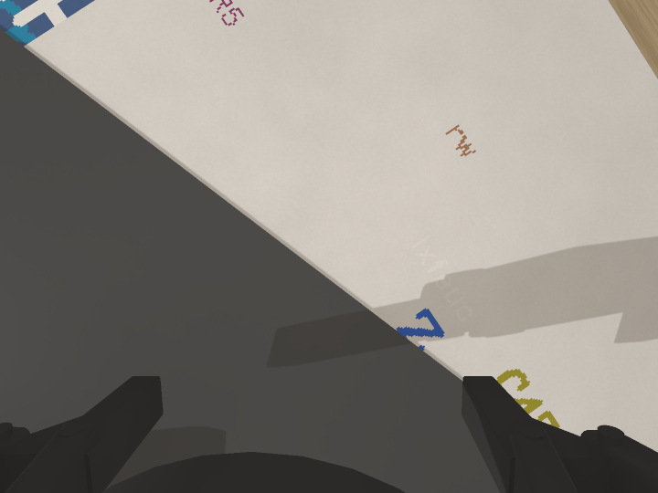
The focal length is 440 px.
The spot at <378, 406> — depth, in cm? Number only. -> 14.1
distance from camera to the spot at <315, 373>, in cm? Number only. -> 13.9
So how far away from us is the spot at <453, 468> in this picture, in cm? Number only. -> 14.3
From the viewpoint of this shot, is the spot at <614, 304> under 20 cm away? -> yes
